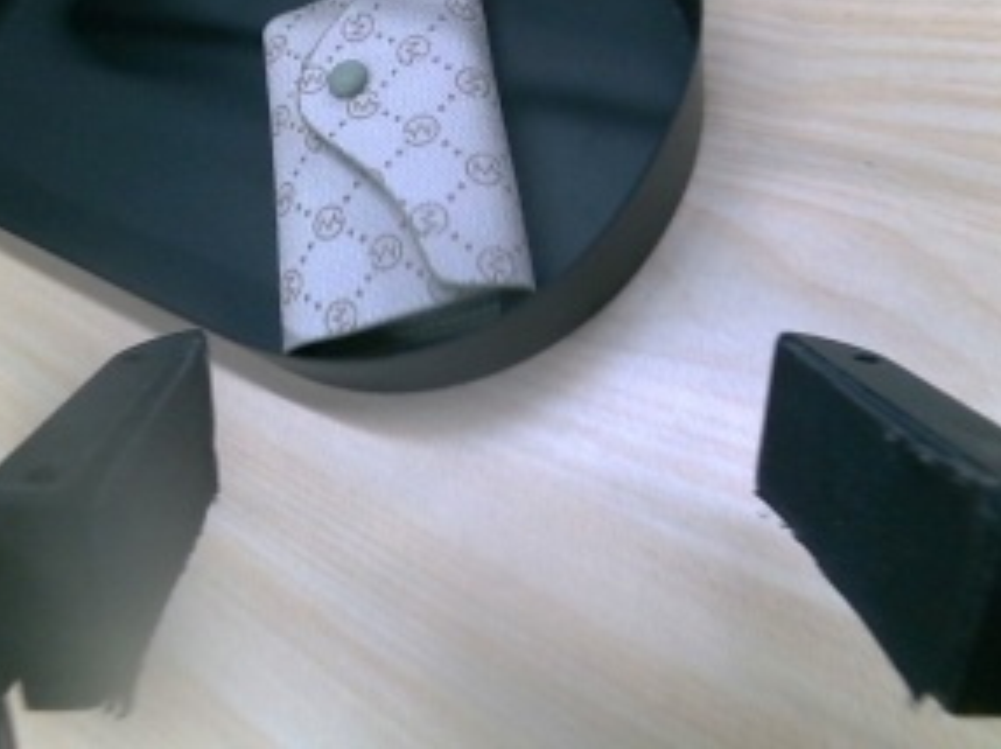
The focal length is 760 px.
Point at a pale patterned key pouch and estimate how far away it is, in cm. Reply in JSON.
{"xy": [400, 232], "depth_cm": 17.5}
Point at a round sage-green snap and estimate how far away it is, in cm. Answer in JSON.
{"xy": [351, 75], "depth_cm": 18.7}
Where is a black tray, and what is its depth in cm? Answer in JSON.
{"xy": [68, 99], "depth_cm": 27.0}
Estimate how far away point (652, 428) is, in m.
0.164
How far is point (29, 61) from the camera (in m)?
0.286
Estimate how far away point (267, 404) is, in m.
0.200
